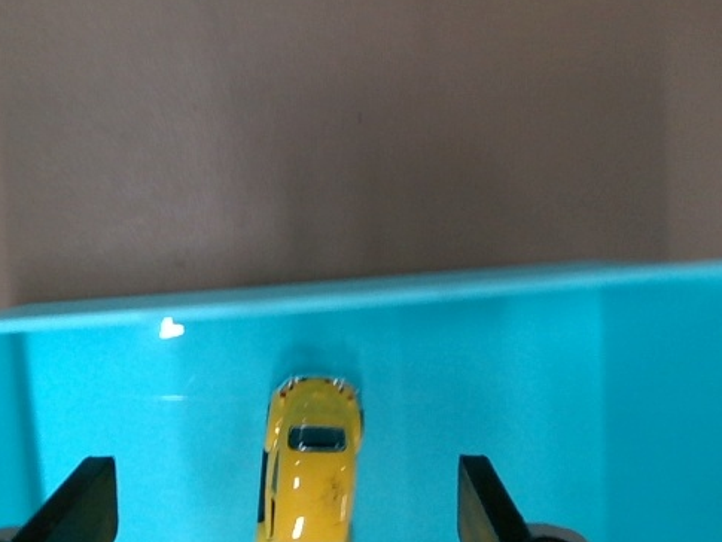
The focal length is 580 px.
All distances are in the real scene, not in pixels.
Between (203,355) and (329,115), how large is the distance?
0.434 ft

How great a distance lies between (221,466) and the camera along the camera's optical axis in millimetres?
288

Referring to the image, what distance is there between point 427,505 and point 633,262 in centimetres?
16.7

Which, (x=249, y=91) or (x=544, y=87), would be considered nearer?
(x=249, y=91)

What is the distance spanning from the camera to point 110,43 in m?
0.26

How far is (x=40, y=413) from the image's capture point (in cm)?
27.0

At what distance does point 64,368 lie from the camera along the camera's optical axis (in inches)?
10.59

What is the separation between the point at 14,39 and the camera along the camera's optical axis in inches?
9.84

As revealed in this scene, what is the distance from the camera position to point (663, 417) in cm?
28.0

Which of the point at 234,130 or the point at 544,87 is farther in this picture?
the point at 544,87

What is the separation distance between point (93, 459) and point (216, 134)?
17.0cm

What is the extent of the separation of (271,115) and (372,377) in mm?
139

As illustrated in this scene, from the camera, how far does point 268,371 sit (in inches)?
11.27

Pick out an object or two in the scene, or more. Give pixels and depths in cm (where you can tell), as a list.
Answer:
- bin wall [291, 292]
- car [308, 484]: 25.0 cm

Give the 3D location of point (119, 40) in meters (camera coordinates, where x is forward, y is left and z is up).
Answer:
(0.258, 0.113, 0.107)

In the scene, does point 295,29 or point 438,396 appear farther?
point 438,396

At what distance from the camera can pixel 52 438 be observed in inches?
10.71

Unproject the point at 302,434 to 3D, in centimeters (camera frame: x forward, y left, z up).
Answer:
(25.5, 2.6, -7.1)
